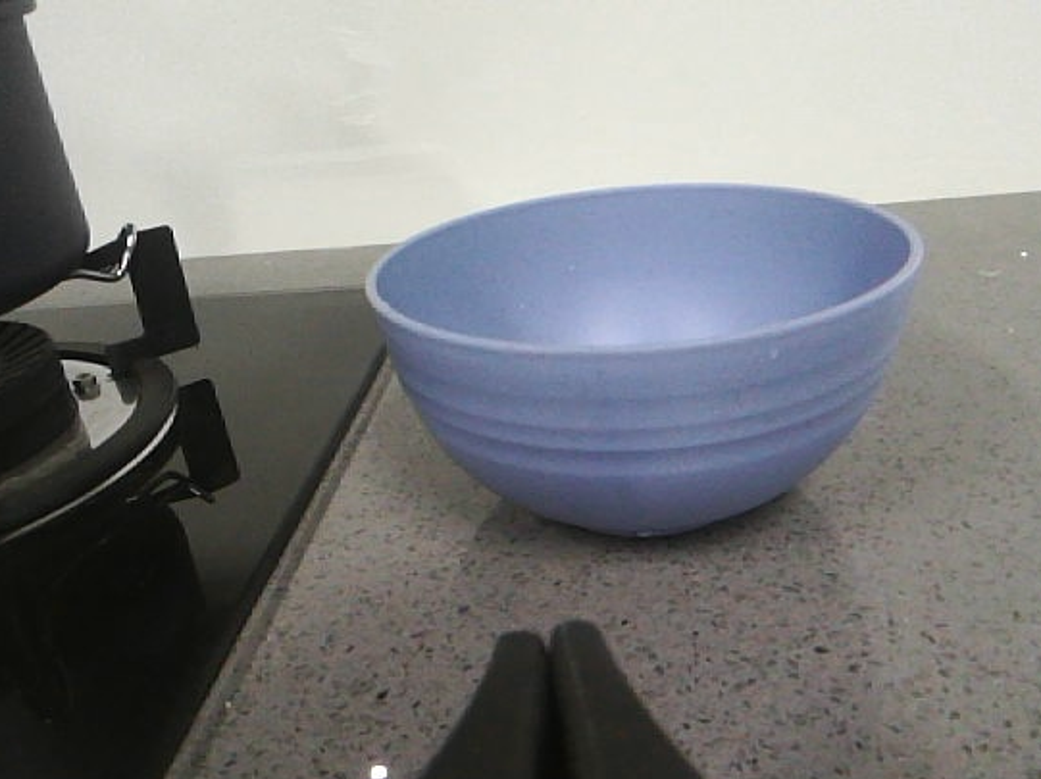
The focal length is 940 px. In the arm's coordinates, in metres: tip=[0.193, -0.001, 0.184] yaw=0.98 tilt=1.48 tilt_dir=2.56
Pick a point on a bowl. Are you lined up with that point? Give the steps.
Bowl: at (635, 360)
Spot straight below the gripper: below the picture
Offset right in the picture ~ 0.019 m
Offset up in the picture ~ 0.092 m
Picture right, in the arm's axes = (cos(yaw), sin(yaw)) = (cos(0.98), sin(0.98)) = (0.557, 0.830)
Picture up, in the arm's axes = (-sin(yaw), cos(yaw)) = (-0.830, 0.557)
Move = offset right * picture right + offset up * picture up = 0.019 * (0.557, 0.830) + 0.092 * (-0.830, 0.557) = (-0.066, 0.067) m
New position = tip + move = (0.193, -0.001) + (-0.066, 0.067) = (0.127, 0.066) m
Distance to move = sqrt((-0.066)**2 + 0.067**2) = 0.094 m
Lined up (within 0.02 m)? 0.094 >= 0.02, so no
